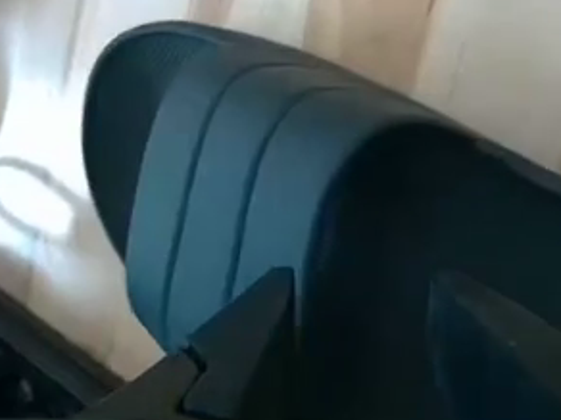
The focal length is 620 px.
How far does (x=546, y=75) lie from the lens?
0.549 ft

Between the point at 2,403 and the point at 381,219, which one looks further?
the point at 2,403

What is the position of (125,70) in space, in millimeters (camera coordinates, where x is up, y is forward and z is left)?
(45, 200, 49)

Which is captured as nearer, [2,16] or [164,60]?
[164,60]

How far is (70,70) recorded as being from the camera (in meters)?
0.253

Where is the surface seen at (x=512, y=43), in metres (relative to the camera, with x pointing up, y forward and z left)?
(0.047, 0.171, -0.065)

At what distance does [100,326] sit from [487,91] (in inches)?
6.98

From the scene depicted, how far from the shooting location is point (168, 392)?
0.064m

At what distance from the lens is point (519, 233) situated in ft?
0.501

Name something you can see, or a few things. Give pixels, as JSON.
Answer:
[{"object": "black slide", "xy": [262, 181]}]

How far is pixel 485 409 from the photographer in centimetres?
8.0

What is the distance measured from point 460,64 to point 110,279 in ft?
0.521

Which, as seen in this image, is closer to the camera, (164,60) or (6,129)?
(164,60)

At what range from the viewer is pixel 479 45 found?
0.574 ft

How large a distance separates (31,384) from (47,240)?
0.193 ft

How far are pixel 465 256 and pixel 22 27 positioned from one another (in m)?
0.209

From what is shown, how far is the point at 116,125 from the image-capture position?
0.671ft

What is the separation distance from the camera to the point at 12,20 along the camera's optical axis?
266mm
